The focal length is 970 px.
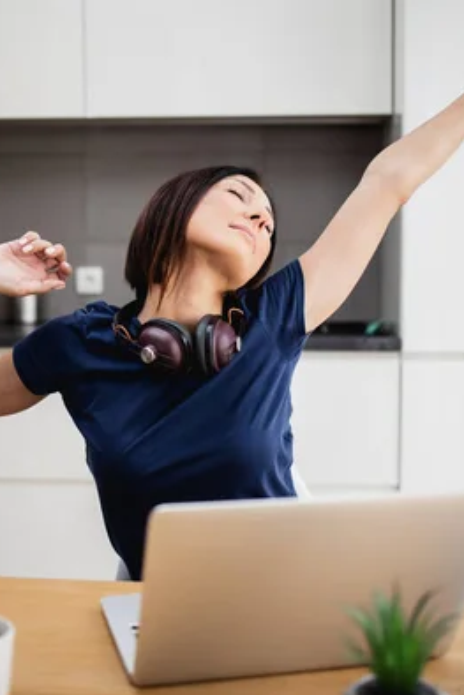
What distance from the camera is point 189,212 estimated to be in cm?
135

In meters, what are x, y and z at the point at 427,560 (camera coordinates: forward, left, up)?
(0.89, -0.18, -0.19)

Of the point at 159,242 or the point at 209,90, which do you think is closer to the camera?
the point at 159,242

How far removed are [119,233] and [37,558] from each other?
1.14 meters

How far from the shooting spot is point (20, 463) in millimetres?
2807

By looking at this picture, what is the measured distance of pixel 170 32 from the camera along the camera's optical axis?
285 centimetres

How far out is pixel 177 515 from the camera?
80cm

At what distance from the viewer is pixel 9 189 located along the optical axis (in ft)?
11.0

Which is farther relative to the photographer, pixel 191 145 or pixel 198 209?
pixel 191 145

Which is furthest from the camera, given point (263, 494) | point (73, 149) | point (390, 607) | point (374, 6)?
point (73, 149)

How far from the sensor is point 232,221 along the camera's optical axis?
1342 mm

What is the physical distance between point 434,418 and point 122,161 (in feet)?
4.54

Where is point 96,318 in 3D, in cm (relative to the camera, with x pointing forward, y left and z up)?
(139, 19, 4)

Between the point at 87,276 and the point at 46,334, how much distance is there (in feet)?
6.42

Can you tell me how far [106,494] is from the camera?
1303mm

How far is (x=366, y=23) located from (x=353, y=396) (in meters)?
1.08

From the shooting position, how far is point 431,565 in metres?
0.89

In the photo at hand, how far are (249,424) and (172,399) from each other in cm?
11

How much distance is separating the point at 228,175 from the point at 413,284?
146 cm

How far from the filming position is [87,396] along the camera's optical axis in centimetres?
134

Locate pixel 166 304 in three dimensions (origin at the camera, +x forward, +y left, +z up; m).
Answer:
(1.39, 0.09, 0.06)

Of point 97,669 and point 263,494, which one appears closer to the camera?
point 97,669

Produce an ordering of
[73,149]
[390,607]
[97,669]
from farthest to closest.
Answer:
[73,149], [97,669], [390,607]
